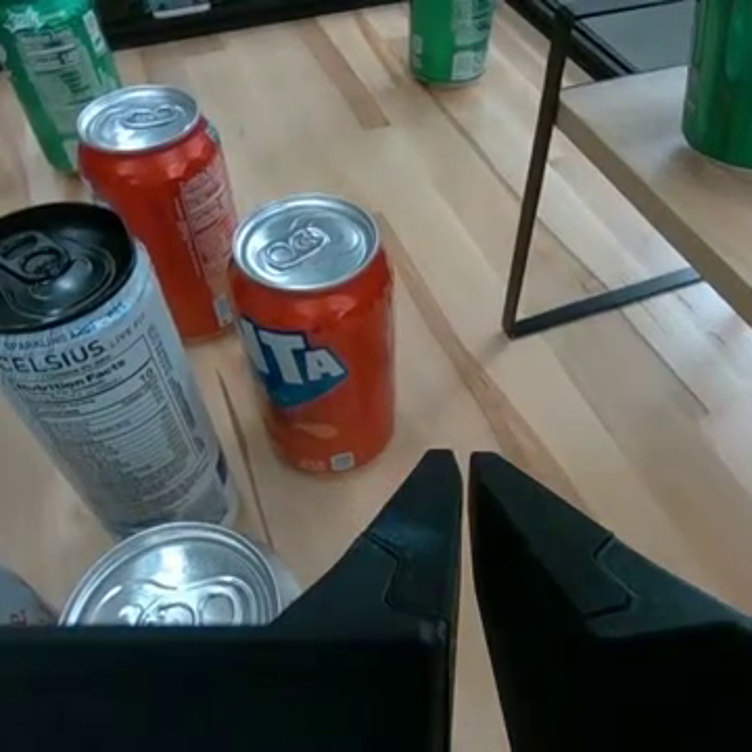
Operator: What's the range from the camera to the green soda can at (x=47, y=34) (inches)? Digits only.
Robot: 15.9
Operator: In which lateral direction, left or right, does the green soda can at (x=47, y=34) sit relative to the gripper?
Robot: left
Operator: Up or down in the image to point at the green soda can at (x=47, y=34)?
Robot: up
